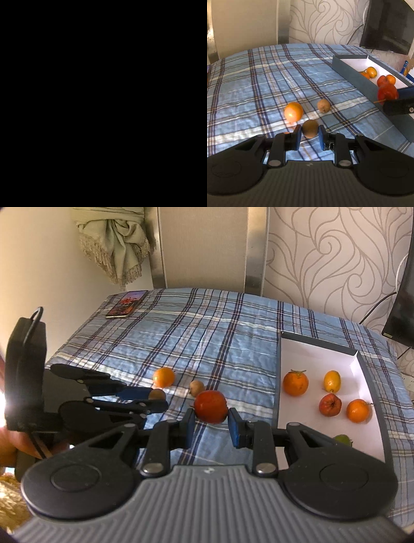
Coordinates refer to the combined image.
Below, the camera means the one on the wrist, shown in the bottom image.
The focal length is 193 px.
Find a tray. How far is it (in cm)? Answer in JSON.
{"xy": [278, 372], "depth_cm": 26.6}
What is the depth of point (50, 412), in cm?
10.9
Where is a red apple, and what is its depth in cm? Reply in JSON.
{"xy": [211, 406], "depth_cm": 13.4}
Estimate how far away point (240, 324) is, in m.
0.416
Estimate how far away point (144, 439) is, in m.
0.081
